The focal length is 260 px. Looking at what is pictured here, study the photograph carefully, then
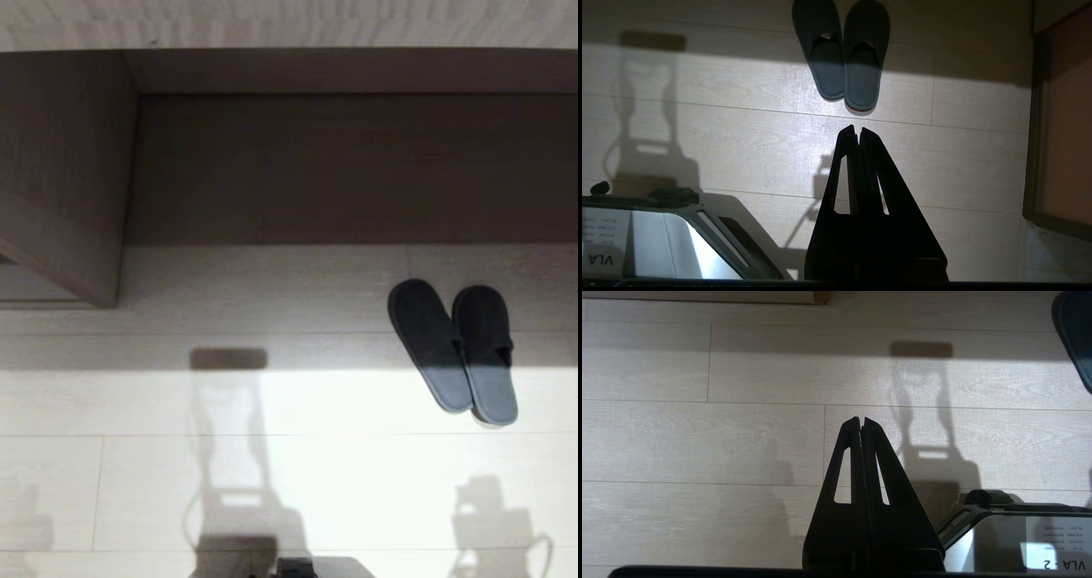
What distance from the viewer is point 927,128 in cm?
62.5

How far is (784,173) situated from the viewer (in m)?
0.606

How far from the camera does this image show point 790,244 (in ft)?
1.961

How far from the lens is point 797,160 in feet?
1.998

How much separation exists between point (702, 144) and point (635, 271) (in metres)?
0.308

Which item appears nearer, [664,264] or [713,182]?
[664,264]

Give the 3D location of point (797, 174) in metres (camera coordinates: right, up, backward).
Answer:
(-0.096, -0.071, -0.607)

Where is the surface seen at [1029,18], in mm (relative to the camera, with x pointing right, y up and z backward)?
(486, 319, -647)

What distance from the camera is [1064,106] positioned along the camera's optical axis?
55.7 centimetres

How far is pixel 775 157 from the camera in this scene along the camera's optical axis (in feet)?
1.993

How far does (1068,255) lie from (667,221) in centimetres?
86.5

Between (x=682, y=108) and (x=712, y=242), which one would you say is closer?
(x=712, y=242)

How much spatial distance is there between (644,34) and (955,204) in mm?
853

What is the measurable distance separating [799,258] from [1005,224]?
0.506 m

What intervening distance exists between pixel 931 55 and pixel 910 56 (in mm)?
53

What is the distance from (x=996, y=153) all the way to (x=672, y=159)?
77.9cm

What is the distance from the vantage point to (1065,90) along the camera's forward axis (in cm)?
55.7

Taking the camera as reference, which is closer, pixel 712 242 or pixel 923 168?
pixel 712 242

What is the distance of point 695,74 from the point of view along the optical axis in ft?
2.001

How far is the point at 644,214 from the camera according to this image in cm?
35.2

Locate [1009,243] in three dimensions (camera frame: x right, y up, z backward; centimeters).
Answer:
(42.0, -24.4, -62.0)
